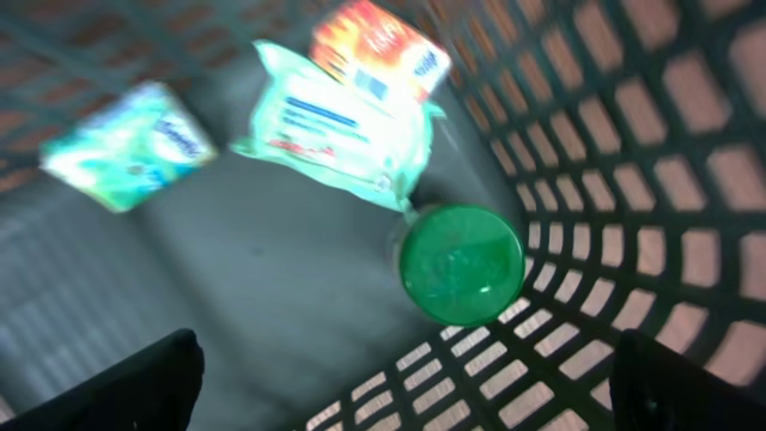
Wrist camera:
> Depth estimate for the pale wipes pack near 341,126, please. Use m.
0.246 metres.
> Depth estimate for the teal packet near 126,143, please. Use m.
0.214 metres.
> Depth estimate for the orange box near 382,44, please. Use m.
0.238 metres.
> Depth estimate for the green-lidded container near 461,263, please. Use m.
0.196 metres.
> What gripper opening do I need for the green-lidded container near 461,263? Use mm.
I'd put it at 65 millimetres.
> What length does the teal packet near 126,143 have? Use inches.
Probably 3.1 inches.
